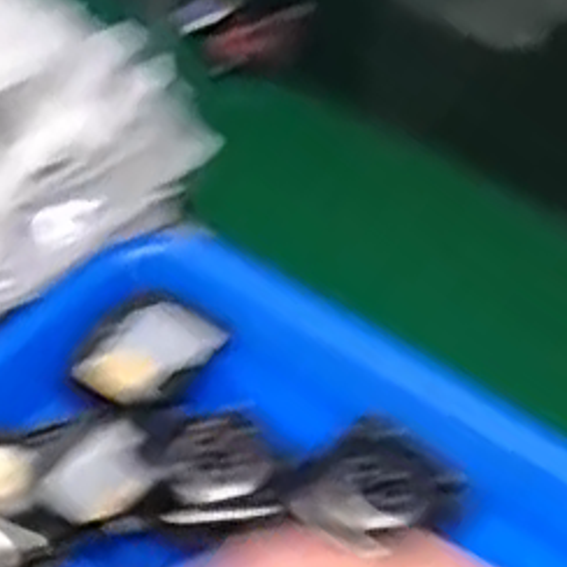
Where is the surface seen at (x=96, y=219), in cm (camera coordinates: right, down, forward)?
(-5.9, -2.0, 42.3)

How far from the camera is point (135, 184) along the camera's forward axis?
43.0cm

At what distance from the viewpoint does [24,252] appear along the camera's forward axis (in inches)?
15.82

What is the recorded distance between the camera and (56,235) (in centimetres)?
41.2

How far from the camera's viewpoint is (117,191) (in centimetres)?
42.6

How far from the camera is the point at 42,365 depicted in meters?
0.42

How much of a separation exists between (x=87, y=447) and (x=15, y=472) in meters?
0.02

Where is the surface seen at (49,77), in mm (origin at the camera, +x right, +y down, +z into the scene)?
(-70, -62, 403)

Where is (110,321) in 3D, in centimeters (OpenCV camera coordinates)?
(-5.6, 1.2, 43.2)

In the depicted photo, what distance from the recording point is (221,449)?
393mm

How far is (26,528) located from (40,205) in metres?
0.10

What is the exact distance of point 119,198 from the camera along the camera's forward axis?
427mm

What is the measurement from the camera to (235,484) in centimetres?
38.5

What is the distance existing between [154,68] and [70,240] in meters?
0.06

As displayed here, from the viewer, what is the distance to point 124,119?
0.42 metres
